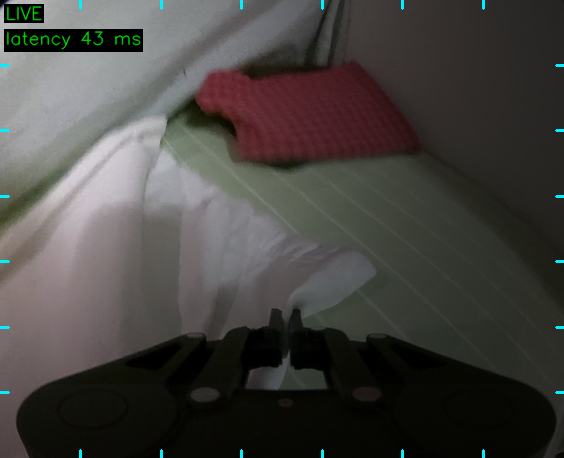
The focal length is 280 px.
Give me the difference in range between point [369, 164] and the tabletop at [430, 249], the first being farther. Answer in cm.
10.1 cm.
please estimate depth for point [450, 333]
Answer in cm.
It's about 16.0 cm away.
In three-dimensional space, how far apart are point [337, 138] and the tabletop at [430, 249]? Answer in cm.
Best guess: 16.9 cm.
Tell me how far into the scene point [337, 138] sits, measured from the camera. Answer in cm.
Estimated at 31.2 cm.
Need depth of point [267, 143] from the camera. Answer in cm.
The camera is 28.5 cm from point [267, 143].
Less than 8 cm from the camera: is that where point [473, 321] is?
No
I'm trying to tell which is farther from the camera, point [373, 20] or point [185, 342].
It's point [373, 20].
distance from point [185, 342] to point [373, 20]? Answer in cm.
Just about 48.0 cm.
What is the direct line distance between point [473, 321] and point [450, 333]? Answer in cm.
Somewhere around 2.8 cm.
